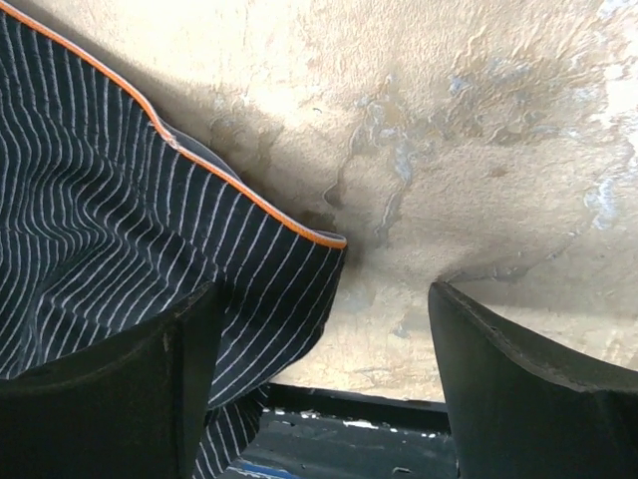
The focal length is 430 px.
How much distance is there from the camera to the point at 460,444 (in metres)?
0.114

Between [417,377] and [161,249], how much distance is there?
113 millimetres

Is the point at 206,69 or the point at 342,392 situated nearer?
the point at 206,69

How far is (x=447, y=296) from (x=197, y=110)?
96 millimetres

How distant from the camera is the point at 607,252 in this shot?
4.83 inches

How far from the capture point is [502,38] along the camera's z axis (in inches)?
3.99

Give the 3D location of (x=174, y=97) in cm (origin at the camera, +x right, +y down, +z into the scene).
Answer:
(-4.5, -4.5, 13.9)

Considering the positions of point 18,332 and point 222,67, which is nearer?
point 222,67

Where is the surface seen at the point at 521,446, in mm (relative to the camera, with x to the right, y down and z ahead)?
(37, 38, 77)

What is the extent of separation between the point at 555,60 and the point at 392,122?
0.138 ft

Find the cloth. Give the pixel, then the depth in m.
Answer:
(49, 201), 0.169 m

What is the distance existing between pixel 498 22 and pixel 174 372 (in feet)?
0.367

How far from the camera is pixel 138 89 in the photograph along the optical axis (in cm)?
14.1

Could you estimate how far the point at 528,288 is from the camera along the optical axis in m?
0.138

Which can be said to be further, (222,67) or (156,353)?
(222,67)

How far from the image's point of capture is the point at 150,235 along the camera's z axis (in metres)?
0.152

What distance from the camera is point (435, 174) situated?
0.413 feet

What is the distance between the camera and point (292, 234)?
12.8 centimetres
